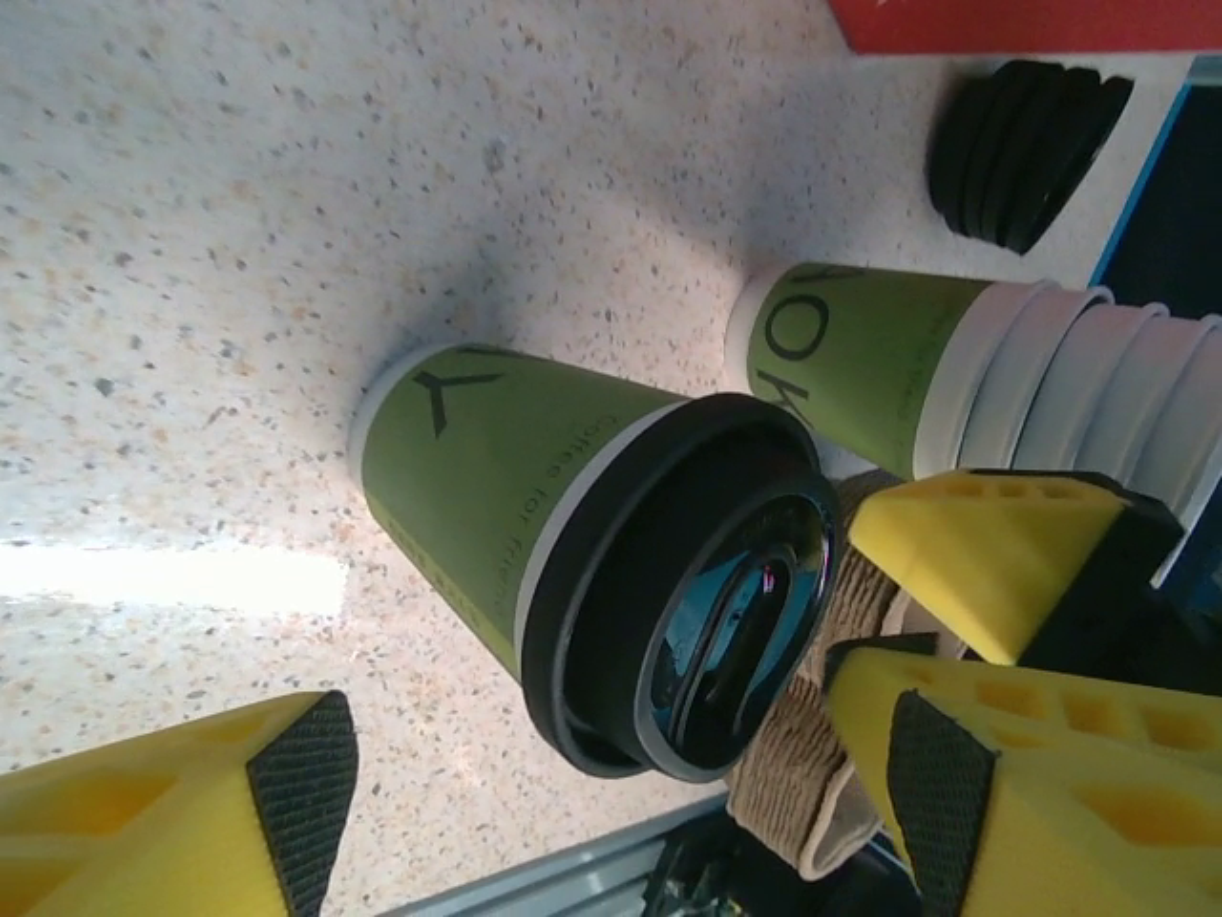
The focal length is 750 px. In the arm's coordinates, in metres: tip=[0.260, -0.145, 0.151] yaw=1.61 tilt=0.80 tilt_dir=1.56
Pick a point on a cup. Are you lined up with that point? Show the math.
Cup: at (506, 505)
Going straight down, the gripper lands at: (210, 400)
Offset right in the image: about 0.029 m
Offset up in the image: about -0.007 m
Image right, in the arm's axes = (cos(yaw), sin(yaw)) = (cos(1.61), sin(1.61)) = (-0.039, 0.999)
Image up, in the arm's axes = (-sin(yaw), cos(yaw)) = (-0.999, -0.039)
Move = offset right * image right + offset up * image up = 0.029 * (-0.039, 0.999) + (-0.007) * (-0.999, -0.039) = (0.006, 0.029) m
New position = tip + move = (0.260, -0.145) + (0.006, 0.029) = (0.266, -0.116) m
Distance to move = sqrt(0.006^2 + 0.029^2) = 0.030 m
Lined up (within 0.02 m)? 0.030 >= 0.02, so no
